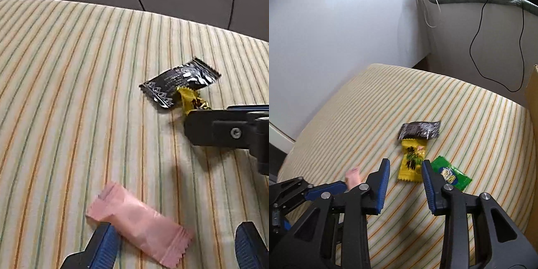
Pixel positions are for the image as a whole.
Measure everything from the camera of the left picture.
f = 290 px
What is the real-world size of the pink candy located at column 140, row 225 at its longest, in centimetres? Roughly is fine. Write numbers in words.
Five centimetres
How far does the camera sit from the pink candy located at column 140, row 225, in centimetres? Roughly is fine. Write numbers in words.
Twelve centimetres
